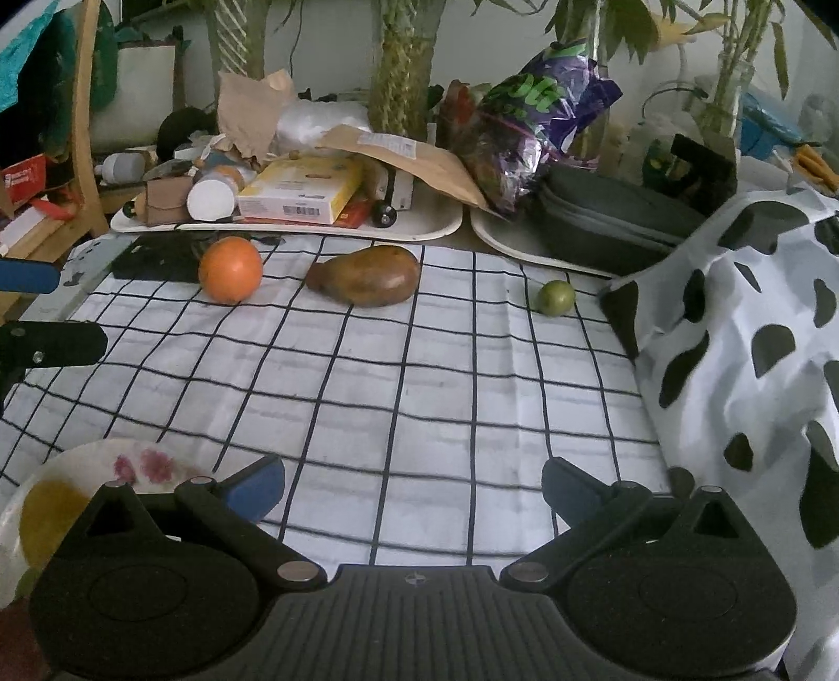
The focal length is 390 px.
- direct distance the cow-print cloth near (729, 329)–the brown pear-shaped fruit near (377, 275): 25.7 cm.
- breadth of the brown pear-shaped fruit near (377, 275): 4.4 cm.
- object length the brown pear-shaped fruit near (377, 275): 8.8 cm.
